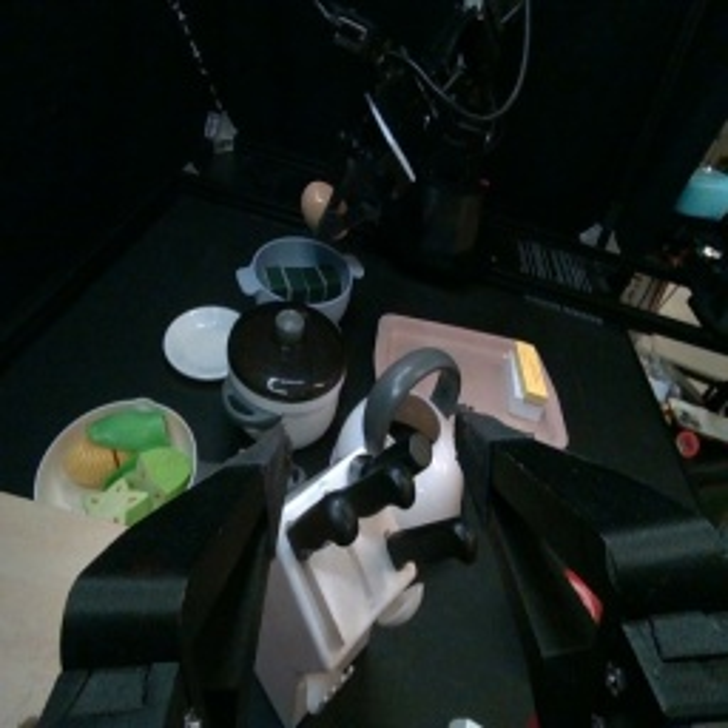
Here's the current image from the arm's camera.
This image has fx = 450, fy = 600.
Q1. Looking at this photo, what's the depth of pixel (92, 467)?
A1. Around 15.0 in

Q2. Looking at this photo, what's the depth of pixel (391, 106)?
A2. Around 19.9 in

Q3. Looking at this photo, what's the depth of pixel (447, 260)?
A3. Around 28.6 in

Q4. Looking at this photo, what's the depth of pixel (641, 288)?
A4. Around 33.4 in

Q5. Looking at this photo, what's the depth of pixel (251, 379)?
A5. Around 16.5 in

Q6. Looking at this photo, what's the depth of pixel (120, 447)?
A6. Around 15.4 in

